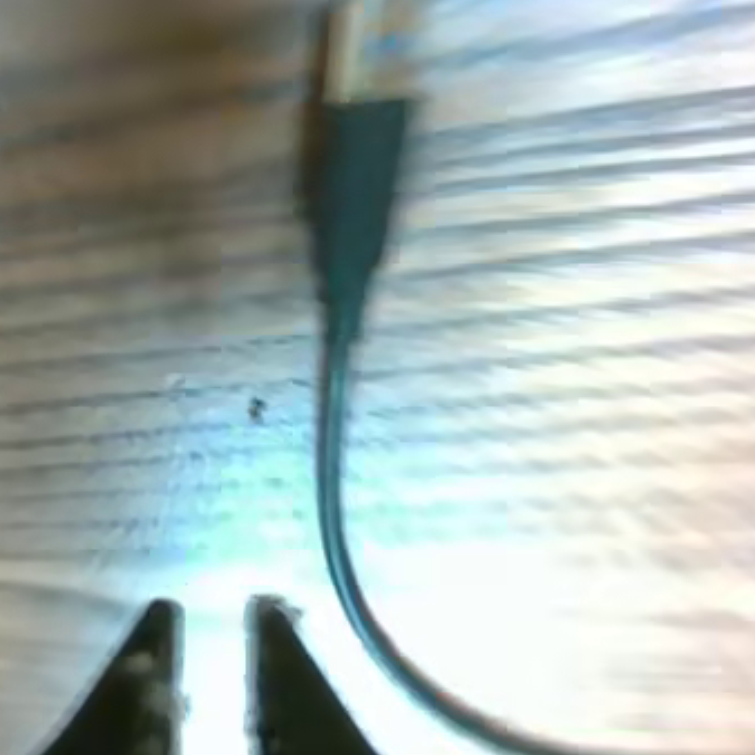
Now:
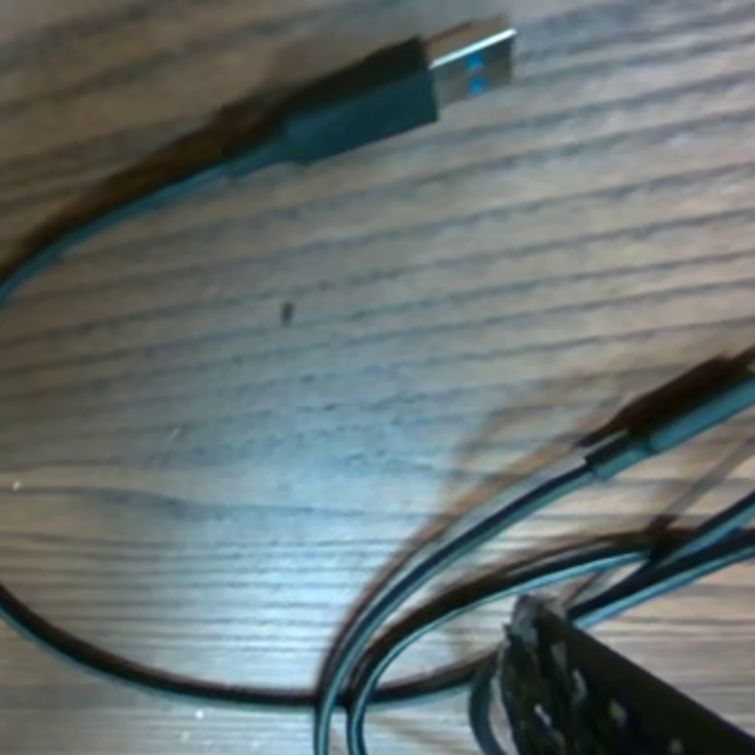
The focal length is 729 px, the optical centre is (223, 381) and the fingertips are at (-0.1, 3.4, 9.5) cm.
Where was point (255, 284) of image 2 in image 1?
[222, 374]
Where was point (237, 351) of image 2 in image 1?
[197, 446]
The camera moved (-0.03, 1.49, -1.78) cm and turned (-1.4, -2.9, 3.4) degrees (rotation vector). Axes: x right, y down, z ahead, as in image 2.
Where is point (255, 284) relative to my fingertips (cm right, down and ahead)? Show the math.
Same point in image 1: (222, 374)
Lens distortion: small
Corrected for the turn = (222, 374) rotated by (1.4, 2.9, -3.4) degrees = (258, 355)
Shift in y = 355 − 284 = 71 px
Pixels from centre = 355 − 381 = -26 px
Depth = (focal length × move down − pixels from centre × move ahead) / shift = (729 × 1.49 − (-26) × (-1.78)) / 71 = (1086.21 − 46.28) / 71 = 1039.93 / 71 = 14.6 cm
Right of the camera = (x − centre x) × depth / focal length = (255 − 223) × 14.6 / 729 = 0.6 cm
Down from the camera = (y − centre y) × depth / focal length = (284 − 381) × 14.6 / 729 = -1.9 cm
Offset = (right, down, depth) − fingertips = (0.6, -1.9, 14.6) − (-0.1, 3.4, 9.5) = (0.7, -5.3, 5.1) cm
Between the fingers? no
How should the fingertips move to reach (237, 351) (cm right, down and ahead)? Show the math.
Same point in image 1: (197, 446)
Lens distortion: small
Corrected for the turn = (197, 446) rotated by (1.4, 2.9, -3.4) degrees = (237, 428)
Shift in y = 428 − 351 = 77 px
Pixels from centre = 428 − 381 = 47 px
Depth = (focal length × move down − pixels from centre × move ahead) / shift = (729 × 1.49 − 47 × (-1.78)) / 77 = (1086.21 − (-83.66)) / 77 = 1169.87 / 77 = 15.2 cm
Right of the camera = (x − centre x) × depth / focal length = (237 − 223) × 15.2 / 729 = 0.3 cm
Down from the camera = (y − centre y) × depth / focal length = (351 − 381) × 15.2 / 729 = -0.6 cm
Offset = (right, down, depth) − fingertips = (0.3, -0.6, 15.2) − (-0.1, 3.4, 9.5) = (0.4, -4.0, 5.7) cm
Between the fingers? no
